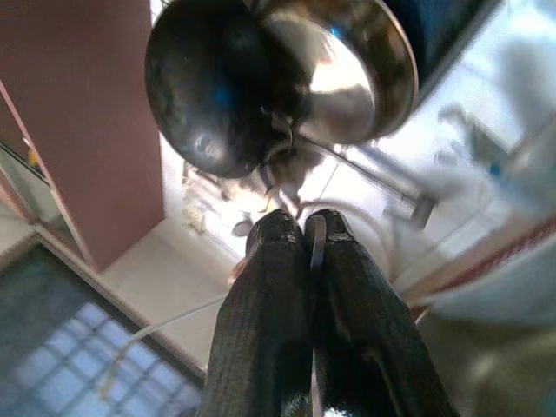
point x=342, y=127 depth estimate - 52 cm
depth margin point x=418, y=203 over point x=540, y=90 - 16 cm
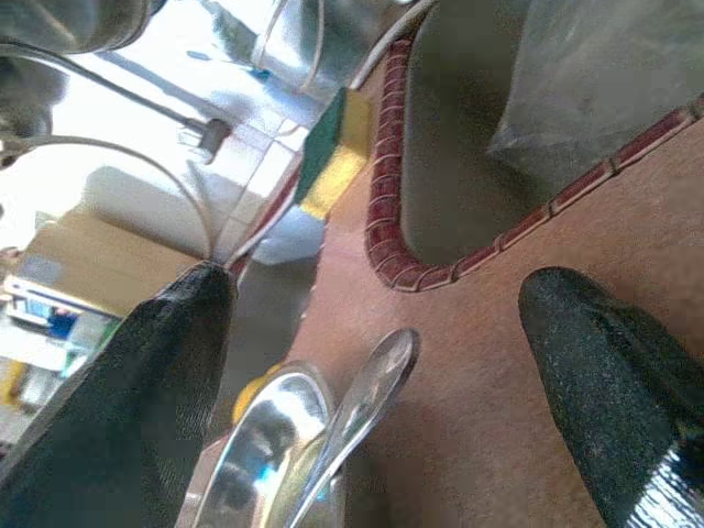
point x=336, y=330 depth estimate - 22 cm
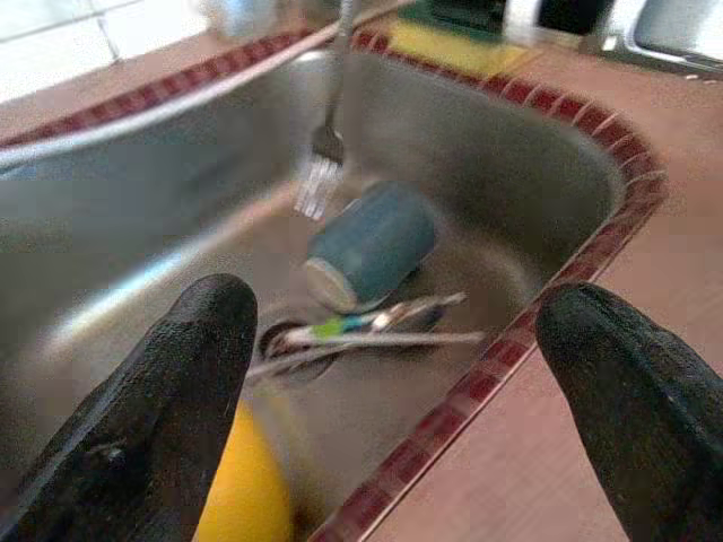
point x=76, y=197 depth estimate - 34 cm
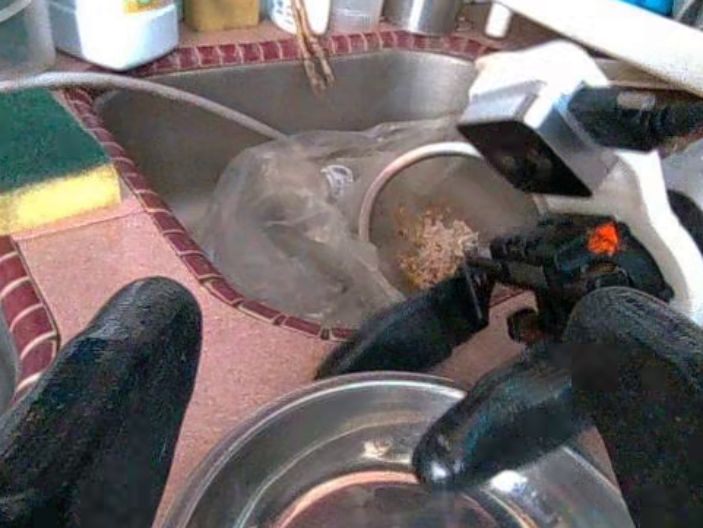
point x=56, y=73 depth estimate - 38 cm
